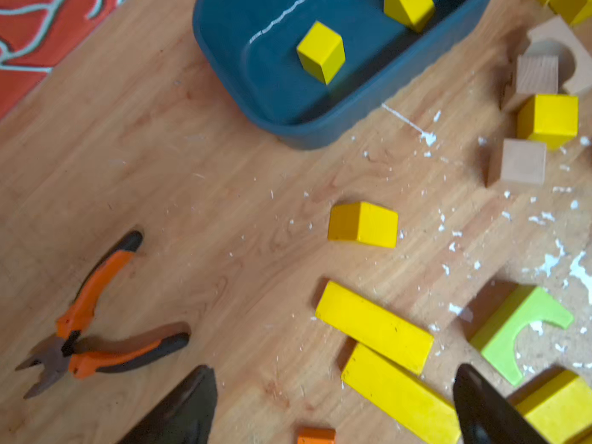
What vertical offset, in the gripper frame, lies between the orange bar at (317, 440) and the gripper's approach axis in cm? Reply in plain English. 15.2 cm down.
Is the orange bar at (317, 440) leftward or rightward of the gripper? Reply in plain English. Left, judging by the image.
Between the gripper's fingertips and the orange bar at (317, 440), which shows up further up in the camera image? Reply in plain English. In the camera image, the gripper's fingertips appear further up.
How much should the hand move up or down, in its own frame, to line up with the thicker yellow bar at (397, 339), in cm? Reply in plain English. It's 9.0 cm down.
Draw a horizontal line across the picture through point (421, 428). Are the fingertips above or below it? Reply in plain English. The fingertips appear above point (421, 428) in the picture.
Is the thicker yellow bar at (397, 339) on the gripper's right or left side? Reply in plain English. Looks like right.
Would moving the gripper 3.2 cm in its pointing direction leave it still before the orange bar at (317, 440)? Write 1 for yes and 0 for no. 1
